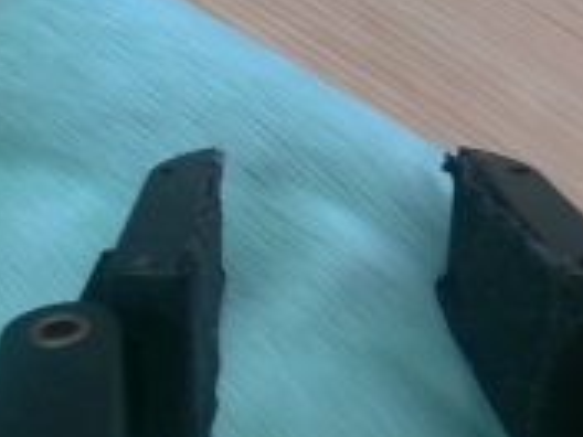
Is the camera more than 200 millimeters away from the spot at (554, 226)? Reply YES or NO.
NO
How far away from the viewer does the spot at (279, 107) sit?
9.6 centimeters
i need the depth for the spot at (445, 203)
9.9 centimeters
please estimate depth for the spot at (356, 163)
9.7 centimeters
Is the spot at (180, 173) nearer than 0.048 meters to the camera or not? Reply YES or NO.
NO
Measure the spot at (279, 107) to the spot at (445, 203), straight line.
2.6 centimeters
